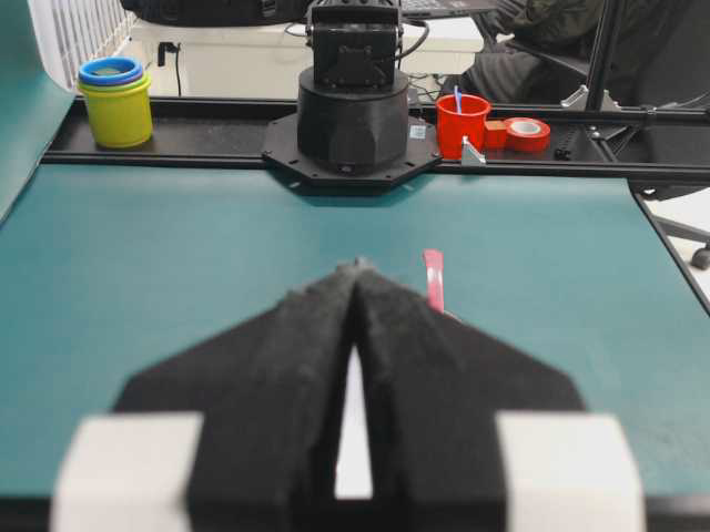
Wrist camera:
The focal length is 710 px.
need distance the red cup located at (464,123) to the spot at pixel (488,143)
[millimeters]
Around 48 mm

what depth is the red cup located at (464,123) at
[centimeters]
Around 81.7 cm

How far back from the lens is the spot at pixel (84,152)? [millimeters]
Around 768 mm

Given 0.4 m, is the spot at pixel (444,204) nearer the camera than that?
Nope

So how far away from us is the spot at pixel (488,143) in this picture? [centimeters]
Around 84.5 cm

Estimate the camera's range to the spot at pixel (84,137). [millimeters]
Around 800 mm

